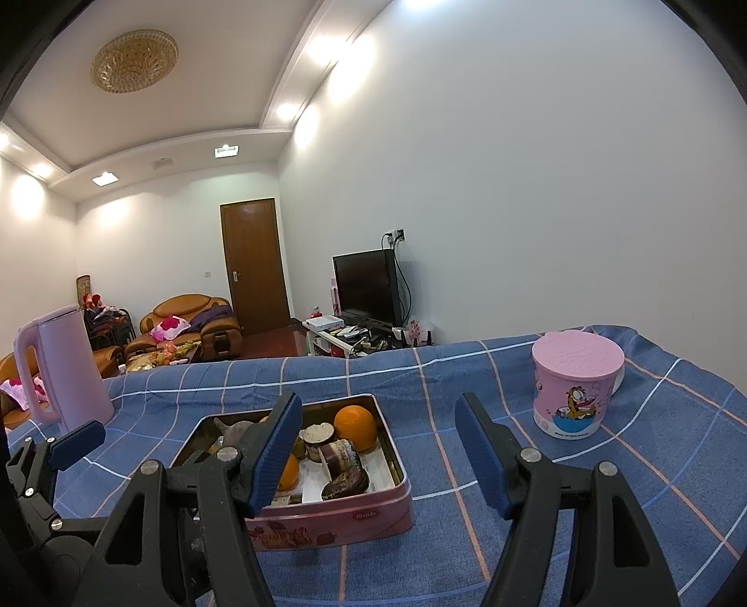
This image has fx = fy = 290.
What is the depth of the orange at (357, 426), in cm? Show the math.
Real size ≈ 4.6 cm
Edge pixels: (337, 413), (376, 439)
Size in pixels = √((376 − 337)² + (439 − 413)²) = 47 px
Distance = focal length × real size ÷ size in pixels = 290 × 4.6 ÷ 47 = 28.4 cm
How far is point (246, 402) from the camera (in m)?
0.34
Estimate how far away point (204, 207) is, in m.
3.58
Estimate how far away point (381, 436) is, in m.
0.28
